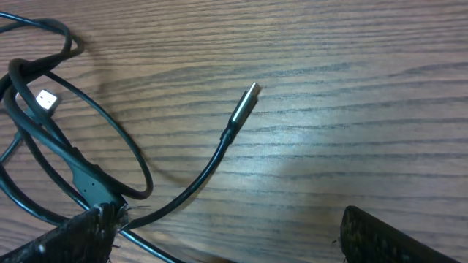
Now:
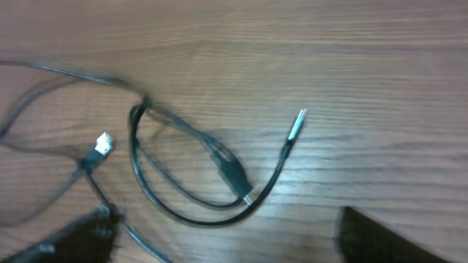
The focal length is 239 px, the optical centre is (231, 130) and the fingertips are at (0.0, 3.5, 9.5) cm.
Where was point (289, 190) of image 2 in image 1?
[269, 138]
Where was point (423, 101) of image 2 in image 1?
[455, 6]
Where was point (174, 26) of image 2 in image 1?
out of view
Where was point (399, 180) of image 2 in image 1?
[414, 117]
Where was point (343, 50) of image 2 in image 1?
out of view
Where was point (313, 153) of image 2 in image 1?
[299, 89]
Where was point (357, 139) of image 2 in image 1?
[357, 68]
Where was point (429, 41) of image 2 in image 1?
out of view
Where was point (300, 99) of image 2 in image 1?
[283, 20]
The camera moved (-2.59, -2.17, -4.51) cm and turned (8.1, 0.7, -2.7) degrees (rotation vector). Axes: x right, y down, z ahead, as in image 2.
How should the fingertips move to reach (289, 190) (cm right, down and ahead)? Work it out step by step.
Same point in image 1: (269, 138)
Lens distortion: small
Corrected for the turn = (269, 138) rotated by (-8.1, -0.7, 2.7) degrees = (265, 174)
Shift in x = 265 - 289 = -24 px
Pixels from centre = 265 - 231 = 34 px
Depth = (focal length * move right - pixels from centre * move ahead) / shift = (239 * (-2.59) - 34 * (-4.51)) / (-24) = (-619.01 - (-153.34)) / (-24) = -465.67 / (-24) = 19.4 cm
Right of the camera = (x - centre x) * depth / focal length = (289 - 231) * 19.4 / 239 = 4.7 cm
Down from the camera = (y - centre y) * depth / focal length = (190 - 130) * 19.4 / 239 = 4.9 cm
From the fingertips = (right, down, depth) - fingertips = (4.7, 4.9, 19.4) - (0.0, 3.5, 9.5) = (4.7, 1.4, 9.9) cm
Between the fingers? no
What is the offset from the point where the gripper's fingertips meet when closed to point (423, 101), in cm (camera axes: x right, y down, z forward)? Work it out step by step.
Same point in image 1: (455, 6)
Lens distortion: small
Corrected for the turn = (455, 6) rotated by (-8.1, -0.7, 2.7) degrees = (442, 57)
Shift in y = 57 - 101 = -44 px
Pixels from centre = 57 - 130 = -73 px
Depth = (focal length * move down - pixels from centre * move ahead) / shift = (239 * (-2.17) - (-73) * (-4.51)) / (-44) = (-518.63 - 329.23) / (-44) = -847.86 / (-44) = 19.3 cm
Right of the camera ~ 15.7 cm
Down from the camera ~ -2.3 cm
From the fingertips = (right, down, depth) - fingertips = (15.7, -2.3, 19.3) - (0.0, 3.5, 9.5) = (15.7, -5.8, 9.8) cm
Between the fingers? no
